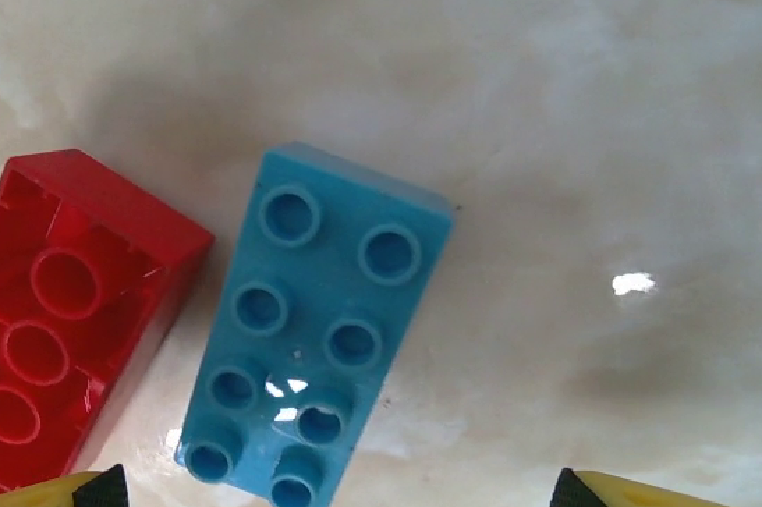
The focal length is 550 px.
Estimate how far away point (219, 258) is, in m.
0.11
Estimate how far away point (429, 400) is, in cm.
11.5
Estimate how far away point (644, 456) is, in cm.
11.2
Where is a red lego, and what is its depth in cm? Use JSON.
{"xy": [84, 270], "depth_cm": 9.8}
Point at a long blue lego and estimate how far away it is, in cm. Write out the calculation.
Pixel: (340, 244)
Edges: (221, 301), (391, 364)
Span in pixels = sqrt((391 - 221)^2 + (364 - 301)^2) = 181 px
Real span: about 3.2 cm
Distance from the camera = focal length * real span / span in pixels = 550 * 3.2 / 181 = 9.7 cm
